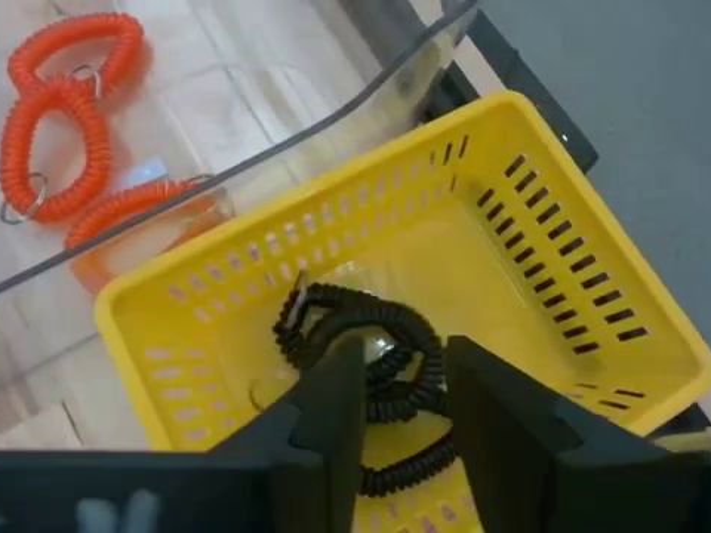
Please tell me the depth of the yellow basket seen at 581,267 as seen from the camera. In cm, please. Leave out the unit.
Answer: 16.2
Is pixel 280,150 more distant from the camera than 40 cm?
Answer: no
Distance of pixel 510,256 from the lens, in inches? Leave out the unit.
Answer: 7.6
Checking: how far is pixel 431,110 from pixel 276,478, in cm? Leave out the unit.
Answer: 19.7
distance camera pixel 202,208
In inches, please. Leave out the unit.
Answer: 7.9
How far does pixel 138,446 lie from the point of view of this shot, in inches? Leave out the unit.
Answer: 7.0
